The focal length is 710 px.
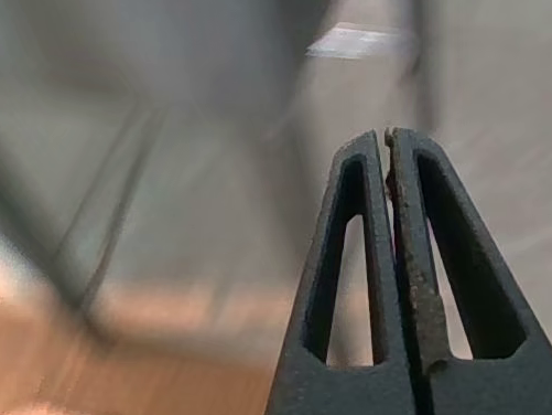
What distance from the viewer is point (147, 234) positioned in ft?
3.592

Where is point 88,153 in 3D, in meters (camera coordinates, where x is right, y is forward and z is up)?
(-0.286, 1.115, 0.083)

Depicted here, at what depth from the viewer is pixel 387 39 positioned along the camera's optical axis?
1.215 meters

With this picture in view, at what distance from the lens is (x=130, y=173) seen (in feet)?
3.812

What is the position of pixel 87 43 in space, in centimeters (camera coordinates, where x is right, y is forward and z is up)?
(-11.1, 42.6, 9.7)

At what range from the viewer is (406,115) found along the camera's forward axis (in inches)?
44.75

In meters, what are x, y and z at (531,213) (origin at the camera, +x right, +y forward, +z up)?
(0.366, 0.988, -0.009)

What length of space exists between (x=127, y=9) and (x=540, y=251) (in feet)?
2.430

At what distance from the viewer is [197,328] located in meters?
0.998

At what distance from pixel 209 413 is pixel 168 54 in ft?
2.065

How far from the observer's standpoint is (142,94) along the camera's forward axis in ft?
1.500

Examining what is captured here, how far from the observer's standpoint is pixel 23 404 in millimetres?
989

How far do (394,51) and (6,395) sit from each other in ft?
2.614

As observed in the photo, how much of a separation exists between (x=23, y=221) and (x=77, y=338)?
0.312m

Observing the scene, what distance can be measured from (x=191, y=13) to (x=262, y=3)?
38 millimetres

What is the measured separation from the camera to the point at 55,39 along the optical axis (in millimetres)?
434

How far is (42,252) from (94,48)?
42.0cm

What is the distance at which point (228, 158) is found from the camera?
1152 millimetres
